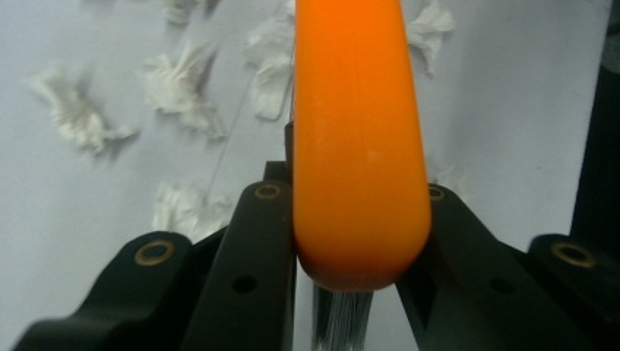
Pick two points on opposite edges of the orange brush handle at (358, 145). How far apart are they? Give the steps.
Physical span ≈ 2.8 cm
Opposite edges: (294, 145), (420, 145)
Span in pixels = 420 - 294 = 126 px
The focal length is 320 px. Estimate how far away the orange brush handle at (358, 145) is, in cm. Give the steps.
Depth = focal length × physical span / span in pixels = 320 × 2.8 / 126 = 7.1 cm
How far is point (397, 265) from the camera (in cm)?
6.7
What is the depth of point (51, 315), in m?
0.155
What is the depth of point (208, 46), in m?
0.180
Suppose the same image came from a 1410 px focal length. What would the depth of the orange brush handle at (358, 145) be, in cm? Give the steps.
Depth = focal length × physical span / span in pixels = 1410 × 2.8 / 126 = 31.3 cm
